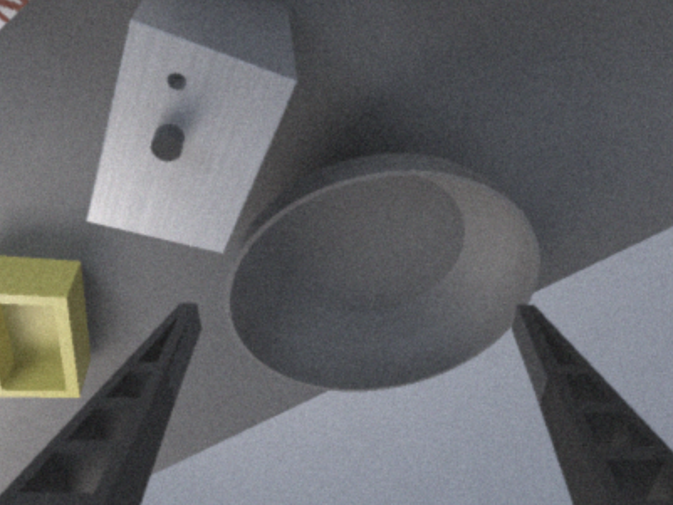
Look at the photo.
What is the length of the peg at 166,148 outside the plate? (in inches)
0.3
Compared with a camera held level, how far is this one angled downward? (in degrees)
46
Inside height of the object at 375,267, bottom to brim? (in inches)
1.5
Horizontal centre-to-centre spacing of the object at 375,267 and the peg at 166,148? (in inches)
5.6
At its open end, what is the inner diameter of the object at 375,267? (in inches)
6.2
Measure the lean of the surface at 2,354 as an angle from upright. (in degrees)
1
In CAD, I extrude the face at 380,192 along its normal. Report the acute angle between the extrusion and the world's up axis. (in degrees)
0
